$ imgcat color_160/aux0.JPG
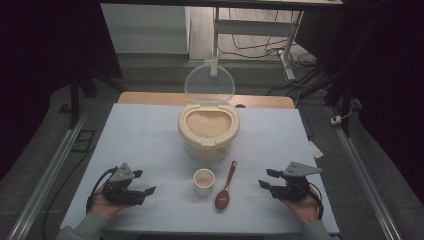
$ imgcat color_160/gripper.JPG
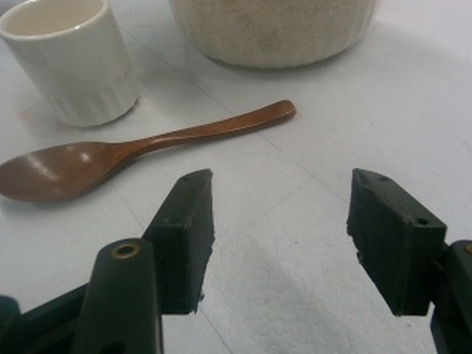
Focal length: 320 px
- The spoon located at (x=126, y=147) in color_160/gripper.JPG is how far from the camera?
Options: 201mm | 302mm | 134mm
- 201mm
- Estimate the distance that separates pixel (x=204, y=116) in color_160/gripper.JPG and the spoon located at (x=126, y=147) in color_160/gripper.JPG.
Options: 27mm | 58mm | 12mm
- 58mm
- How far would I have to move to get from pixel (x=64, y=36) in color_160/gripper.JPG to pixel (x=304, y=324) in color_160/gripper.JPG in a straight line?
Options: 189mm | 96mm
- 189mm
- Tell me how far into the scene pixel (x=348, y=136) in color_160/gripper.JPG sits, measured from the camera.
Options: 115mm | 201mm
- 201mm
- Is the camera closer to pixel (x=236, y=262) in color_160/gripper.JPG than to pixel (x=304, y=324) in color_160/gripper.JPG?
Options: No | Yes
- No
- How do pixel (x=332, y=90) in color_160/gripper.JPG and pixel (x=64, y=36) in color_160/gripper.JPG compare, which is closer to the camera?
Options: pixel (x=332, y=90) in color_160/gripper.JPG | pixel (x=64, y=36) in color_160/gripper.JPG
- pixel (x=64, y=36) in color_160/gripper.JPG
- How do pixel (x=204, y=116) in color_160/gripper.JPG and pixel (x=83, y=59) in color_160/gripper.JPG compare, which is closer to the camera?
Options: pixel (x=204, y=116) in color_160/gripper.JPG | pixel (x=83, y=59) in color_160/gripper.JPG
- pixel (x=83, y=59) in color_160/gripper.JPG
